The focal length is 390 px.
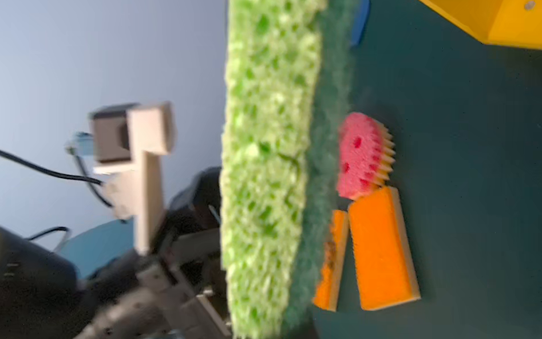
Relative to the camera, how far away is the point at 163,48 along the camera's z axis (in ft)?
2.109

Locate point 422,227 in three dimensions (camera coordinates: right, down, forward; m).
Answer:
(0.166, 0.055, 0.436)

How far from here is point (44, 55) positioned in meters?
0.581

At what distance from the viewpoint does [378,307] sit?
45.2cm

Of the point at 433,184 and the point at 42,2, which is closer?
the point at 433,184

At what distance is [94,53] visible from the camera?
60.7cm

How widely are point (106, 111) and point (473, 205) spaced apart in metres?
0.345

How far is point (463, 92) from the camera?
0.422m

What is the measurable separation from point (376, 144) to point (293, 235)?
41.7cm

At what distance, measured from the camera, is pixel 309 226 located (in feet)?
0.271

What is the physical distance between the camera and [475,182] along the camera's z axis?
393mm

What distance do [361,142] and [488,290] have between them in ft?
0.659

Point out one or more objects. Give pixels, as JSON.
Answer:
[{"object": "light green sponge", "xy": [279, 61]}]

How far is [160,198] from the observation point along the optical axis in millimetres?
252

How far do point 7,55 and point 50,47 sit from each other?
0.059m

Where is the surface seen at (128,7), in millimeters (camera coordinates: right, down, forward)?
(-233, -250, 598)

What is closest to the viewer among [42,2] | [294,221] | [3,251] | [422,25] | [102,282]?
[294,221]

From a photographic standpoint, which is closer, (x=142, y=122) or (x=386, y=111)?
(x=142, y=122)
